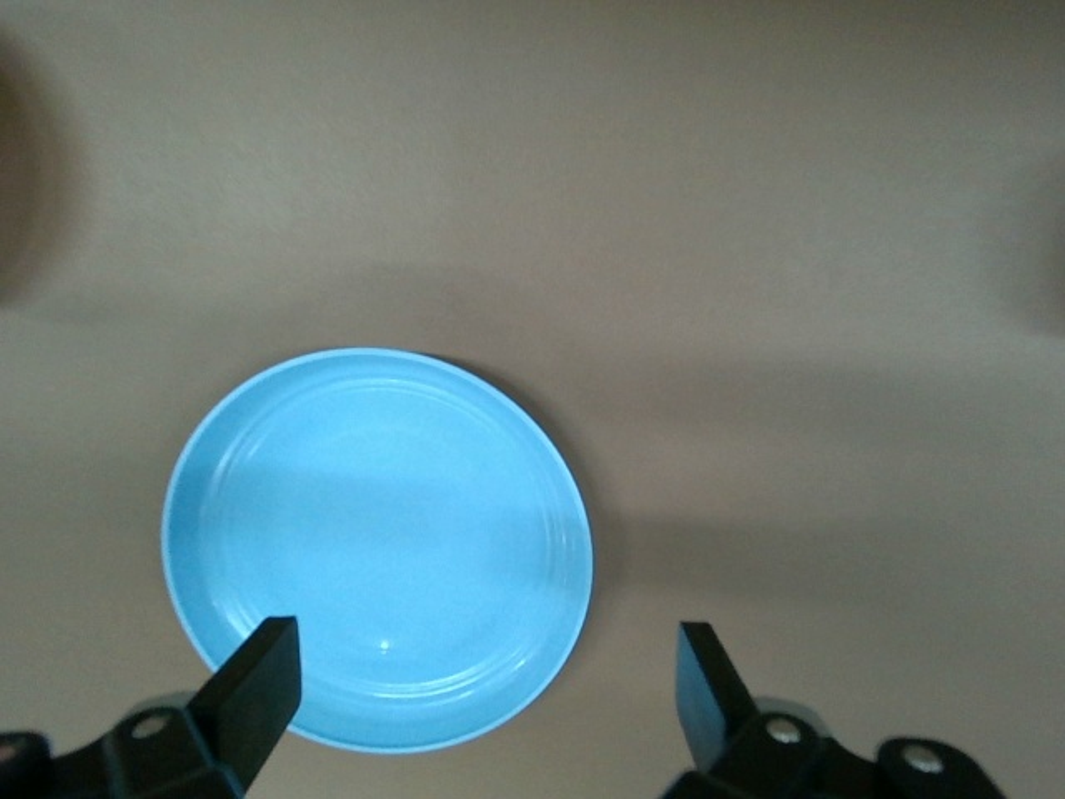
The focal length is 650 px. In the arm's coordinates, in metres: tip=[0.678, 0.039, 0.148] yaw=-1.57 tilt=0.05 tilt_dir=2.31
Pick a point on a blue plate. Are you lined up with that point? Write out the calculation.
Blue plate: at (368, 495)
Going straight down, the gripper lands at: (522, 485)
Offset right in the picture ≈ -0.074 m
Offset up in the picture ≈ -0.005 m
Picture right, in the arm's axes = (cos(yaw), sin(yaw)) = (cos(-1.57), sin(-1.57)) = (0.001, -1.000)
Picture up, in the arm's axes = (-sin(yaw), cos(yaw)) = (1.000, 0.001)
Move = offset right * picture right + offset up * picture up = -0.074 * (0.001, -1.000) + (-0.005) * (1.000, 0.001) = (-0.005, 0.074) m
Goal = tip + move = (0.678, 0.039) + (-0.005, 0.074) = (0.673, 0.113) m
Length of the move = sqrt((-0.005)^2 + 0.074^2) = 0.074 m
Lined up (within 0.02 m)? 0.074 >= 0.02, so no
